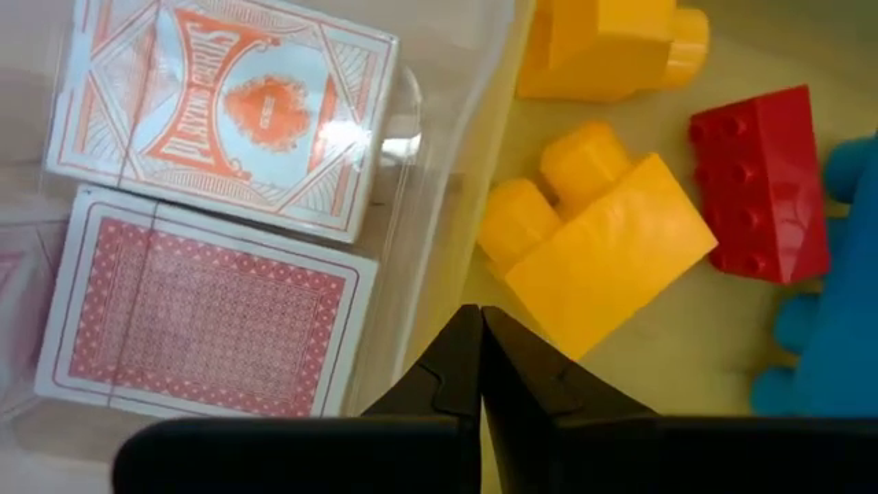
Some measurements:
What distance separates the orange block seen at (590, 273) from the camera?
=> 13.7 centimeters
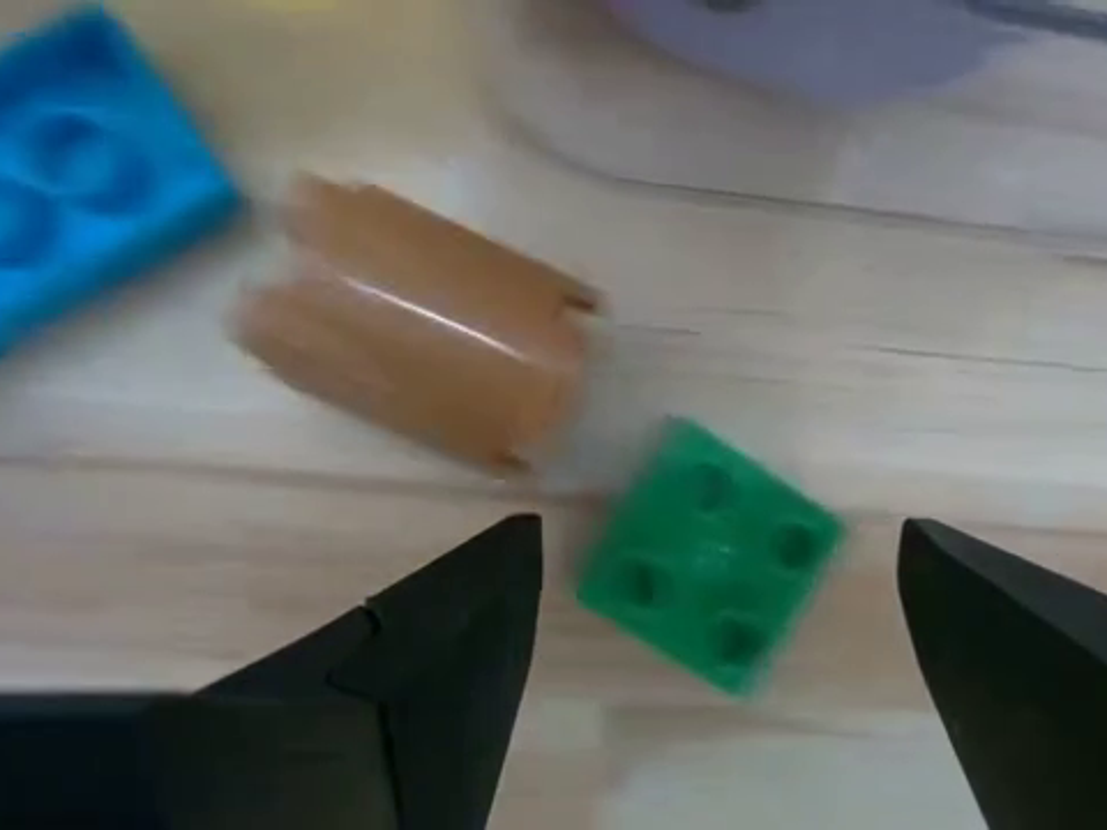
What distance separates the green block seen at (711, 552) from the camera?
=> 10.5 centimeters
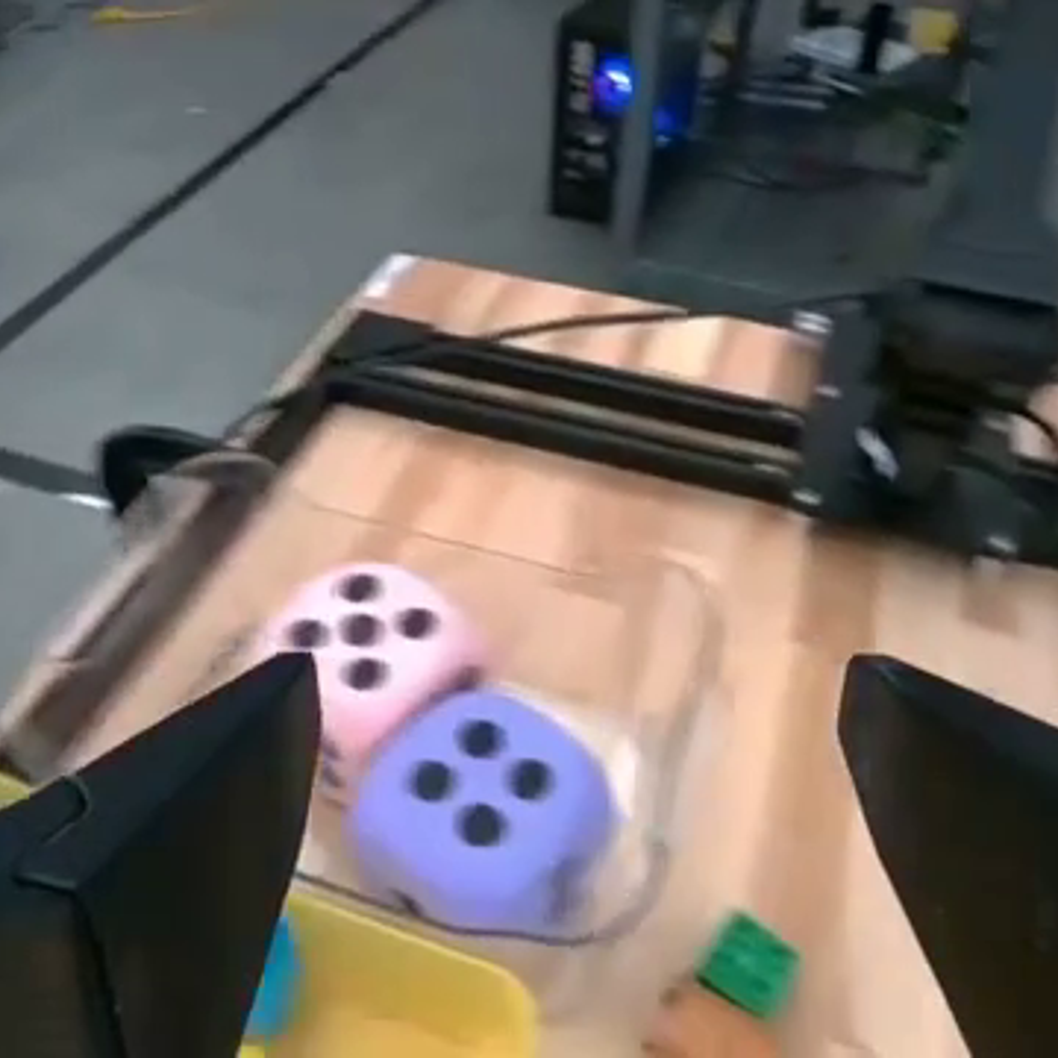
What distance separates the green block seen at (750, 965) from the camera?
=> 36.5 centimeters
